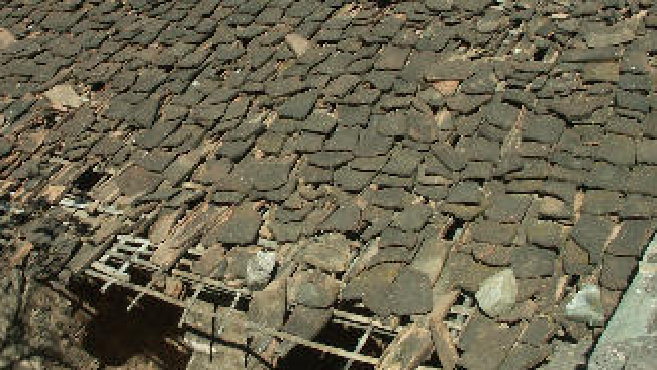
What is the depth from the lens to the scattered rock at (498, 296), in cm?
548.6
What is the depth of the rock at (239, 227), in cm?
657.2
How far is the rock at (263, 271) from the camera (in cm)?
614.1
